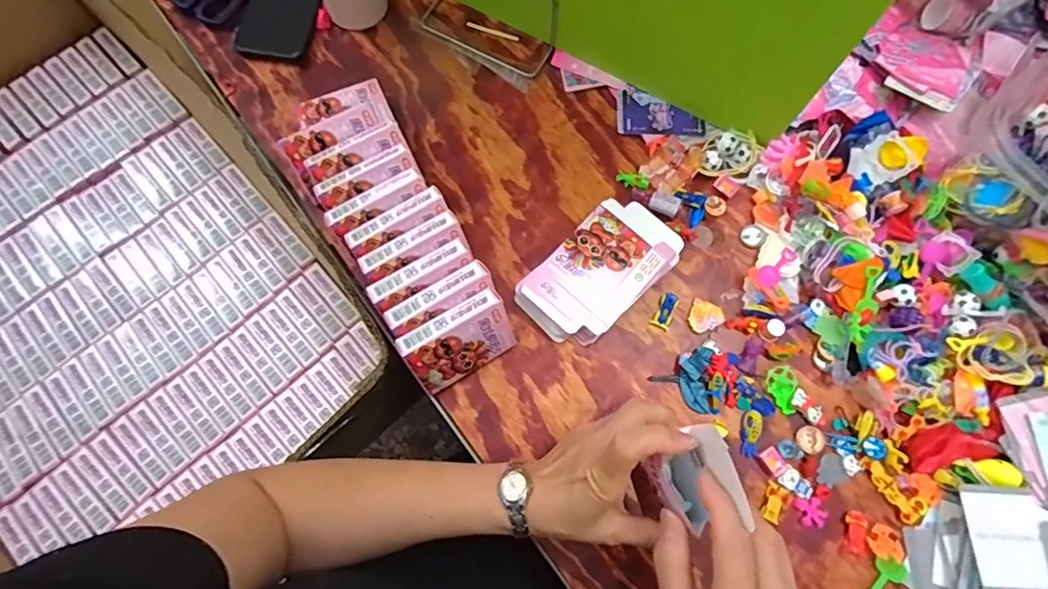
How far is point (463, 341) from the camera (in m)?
0.462
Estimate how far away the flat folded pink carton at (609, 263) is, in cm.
51.5
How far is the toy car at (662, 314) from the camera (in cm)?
51.5
